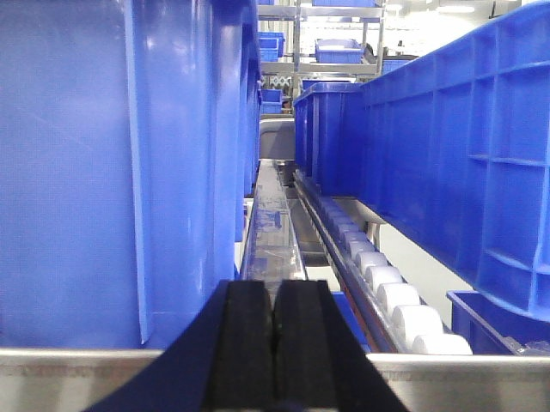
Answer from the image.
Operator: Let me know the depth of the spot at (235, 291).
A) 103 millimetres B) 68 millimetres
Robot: A)
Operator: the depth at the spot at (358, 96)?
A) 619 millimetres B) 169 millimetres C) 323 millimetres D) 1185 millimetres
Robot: A)
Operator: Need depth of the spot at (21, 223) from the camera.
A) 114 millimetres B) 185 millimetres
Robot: B)
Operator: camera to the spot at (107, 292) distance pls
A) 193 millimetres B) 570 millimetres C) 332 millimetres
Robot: A)
